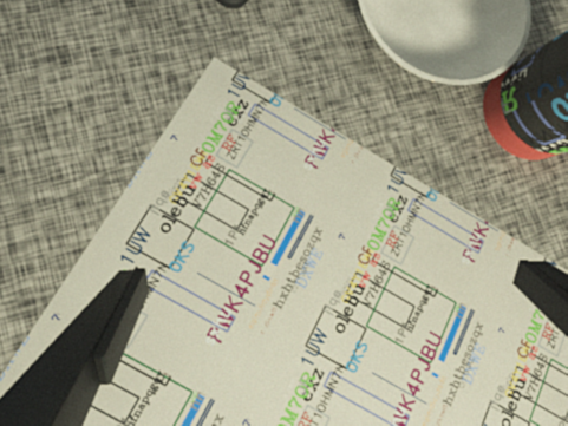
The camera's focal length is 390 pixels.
How far do the arm's fingertips sit from the sheet of paper at column 305, row 286? Answer in centimetres. Format: JSON
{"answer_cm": 11.5}
In 3D, how far are the fingertips from the bowl at column 448, row 21? Answer in centimetres. Format: JSON
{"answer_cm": 22.3}
Find the offset of pixel column 184, row 58 from the fingertip point, expressed in the gripper frame. Answer in centimetres. Format: JSON Use signs: + is right and down and forward.
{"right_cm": -6.1, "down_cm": -4.4, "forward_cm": 15.3}
